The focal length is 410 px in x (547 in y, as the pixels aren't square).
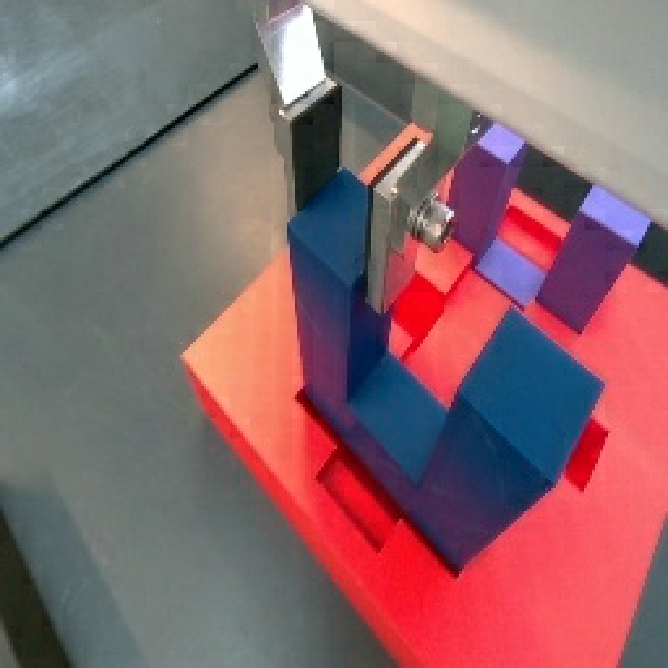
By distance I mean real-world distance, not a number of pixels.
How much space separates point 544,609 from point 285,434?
132 mm

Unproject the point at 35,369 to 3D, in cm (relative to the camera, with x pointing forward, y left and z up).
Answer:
(29.1, 21.0, -1.9)

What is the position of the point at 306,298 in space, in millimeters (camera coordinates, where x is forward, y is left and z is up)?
(162, 8, 10)

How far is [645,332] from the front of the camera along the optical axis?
9.41 inches

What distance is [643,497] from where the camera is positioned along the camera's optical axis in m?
0.197

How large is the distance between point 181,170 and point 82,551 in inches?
10.12

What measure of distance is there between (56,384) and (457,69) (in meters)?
0.309

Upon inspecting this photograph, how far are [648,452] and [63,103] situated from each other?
0.475 m

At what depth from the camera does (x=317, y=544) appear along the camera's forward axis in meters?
0.213

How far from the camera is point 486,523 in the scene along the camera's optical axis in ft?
0.465

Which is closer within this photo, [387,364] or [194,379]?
[387,364]

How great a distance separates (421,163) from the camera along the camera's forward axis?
0.365 feet

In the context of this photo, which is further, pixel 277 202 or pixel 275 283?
pixel 277 202

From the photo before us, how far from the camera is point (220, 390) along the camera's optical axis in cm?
22.4

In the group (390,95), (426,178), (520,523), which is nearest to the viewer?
(426,178)

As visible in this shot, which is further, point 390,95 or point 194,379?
point 390,95

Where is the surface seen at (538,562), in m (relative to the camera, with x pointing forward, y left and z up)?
(0.184, -0.097, -0.078)

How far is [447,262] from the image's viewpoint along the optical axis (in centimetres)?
26.4

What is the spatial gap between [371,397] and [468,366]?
82 millimetres

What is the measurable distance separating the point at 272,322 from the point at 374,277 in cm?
12.3

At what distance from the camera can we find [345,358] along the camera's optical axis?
0.534ft

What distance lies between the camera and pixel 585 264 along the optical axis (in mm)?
218

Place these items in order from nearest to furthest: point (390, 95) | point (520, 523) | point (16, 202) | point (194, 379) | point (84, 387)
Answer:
point (520, 523)
point (194, 379)
point (84, 387)
point (16, 202)
point (390, 95)
